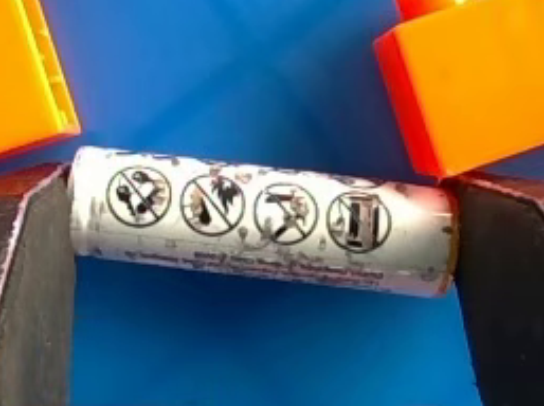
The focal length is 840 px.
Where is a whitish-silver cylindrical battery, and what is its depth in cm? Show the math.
Pixel: (151, 210)
Edges: (74, 200), (454, 245)
Size in pixels = sqrt((454 - 74)^2 + (245 - 200)^2) = 383 px
Actual size: about 4.7 cm
Depth = focal length * actual size / size in pixels = 840 * 4.7 / 383 = 10.3 cm
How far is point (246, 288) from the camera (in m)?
0.118
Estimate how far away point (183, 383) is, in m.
0.117
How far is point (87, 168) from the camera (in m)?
0.103
